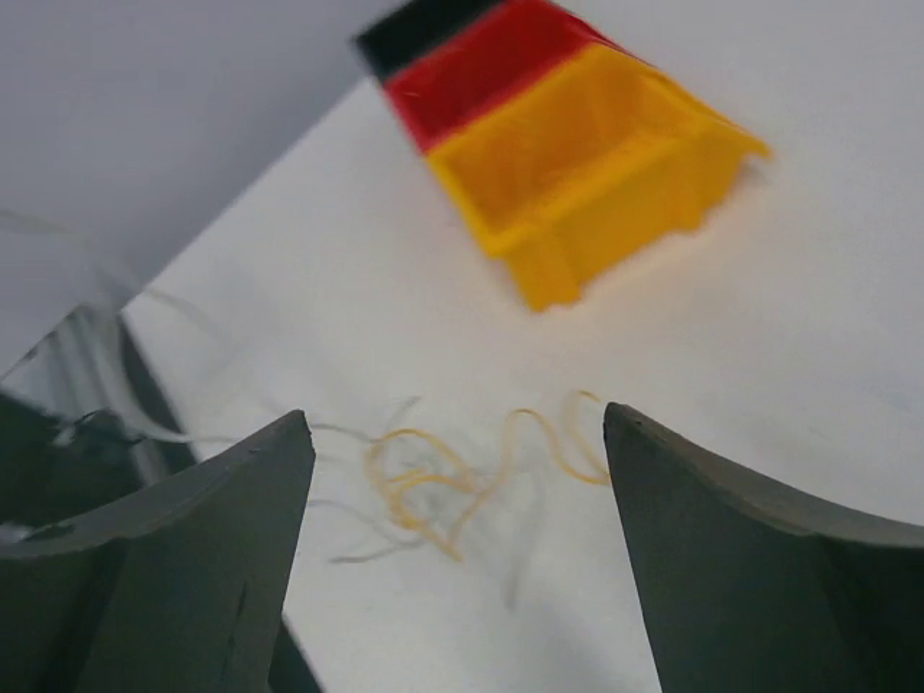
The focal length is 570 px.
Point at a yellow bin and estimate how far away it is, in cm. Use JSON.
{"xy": [604, 184], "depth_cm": 30.4}
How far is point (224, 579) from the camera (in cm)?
9.4
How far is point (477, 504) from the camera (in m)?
0.322
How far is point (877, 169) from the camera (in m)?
0.329
